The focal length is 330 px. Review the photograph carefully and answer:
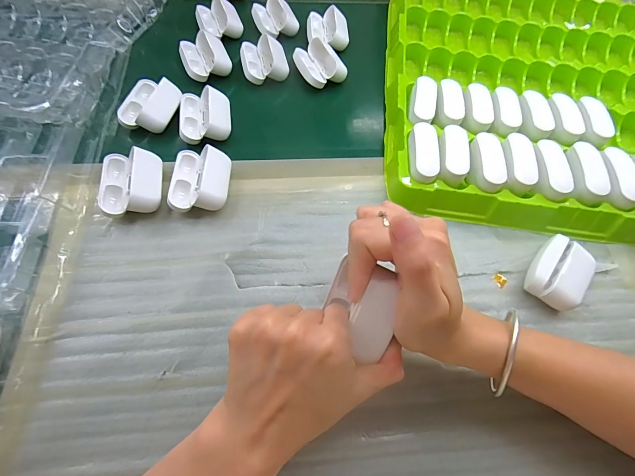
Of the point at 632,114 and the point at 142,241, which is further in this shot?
the point at 632,114

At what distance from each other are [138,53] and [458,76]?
447 millimetres

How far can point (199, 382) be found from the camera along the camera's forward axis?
0.242m

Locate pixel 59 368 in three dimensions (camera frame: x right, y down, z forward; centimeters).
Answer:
(-19.4, 9.8, 24.4)

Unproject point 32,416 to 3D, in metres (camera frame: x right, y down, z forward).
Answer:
(-0.199, 0.125, 0.229)

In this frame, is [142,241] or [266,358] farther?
[142,241]

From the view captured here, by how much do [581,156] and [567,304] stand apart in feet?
0.484

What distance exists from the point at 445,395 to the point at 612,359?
0.106 metres

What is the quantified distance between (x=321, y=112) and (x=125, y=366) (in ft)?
1.062

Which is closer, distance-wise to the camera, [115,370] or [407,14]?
[115,370]

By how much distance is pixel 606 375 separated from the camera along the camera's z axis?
19.8 centimetres

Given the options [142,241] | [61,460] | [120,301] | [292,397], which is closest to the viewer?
[292,397]

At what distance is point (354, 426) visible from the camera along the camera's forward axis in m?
0.236

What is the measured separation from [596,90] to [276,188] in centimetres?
43.1

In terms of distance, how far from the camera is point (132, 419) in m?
0.231

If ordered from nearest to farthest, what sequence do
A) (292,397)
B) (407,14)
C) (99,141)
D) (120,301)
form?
(292,397) → (120,301) → (99,141) → (407,14)

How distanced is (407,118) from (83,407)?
37.6 cm

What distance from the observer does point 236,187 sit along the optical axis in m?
0.322

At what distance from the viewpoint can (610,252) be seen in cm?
31.1

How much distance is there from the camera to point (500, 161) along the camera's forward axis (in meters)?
0.304

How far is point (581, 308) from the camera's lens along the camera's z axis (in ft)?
0.931

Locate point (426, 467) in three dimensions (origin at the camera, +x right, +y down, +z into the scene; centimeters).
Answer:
(7.6, 15.9, 22.7)

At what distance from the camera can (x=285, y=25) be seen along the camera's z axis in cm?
43.9
